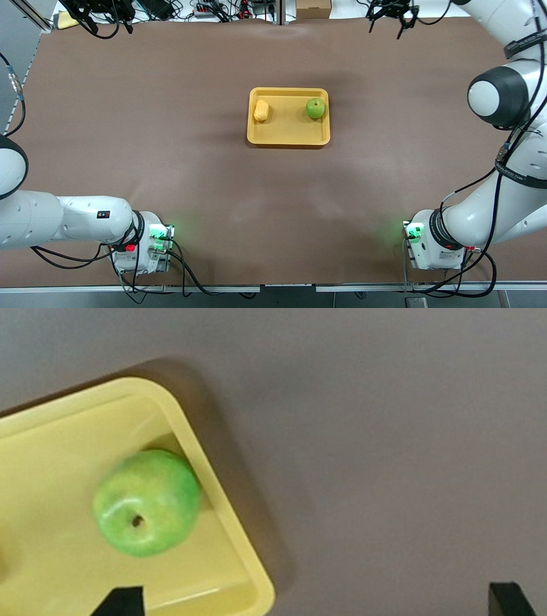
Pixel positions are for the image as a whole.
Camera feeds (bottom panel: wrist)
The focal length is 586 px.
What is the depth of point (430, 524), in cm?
54.0
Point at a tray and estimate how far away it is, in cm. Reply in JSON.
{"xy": [50, 448], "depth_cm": 49.4}
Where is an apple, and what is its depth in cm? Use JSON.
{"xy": [149, 500], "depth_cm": 44.2}
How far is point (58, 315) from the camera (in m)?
0.451
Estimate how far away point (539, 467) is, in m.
0.516
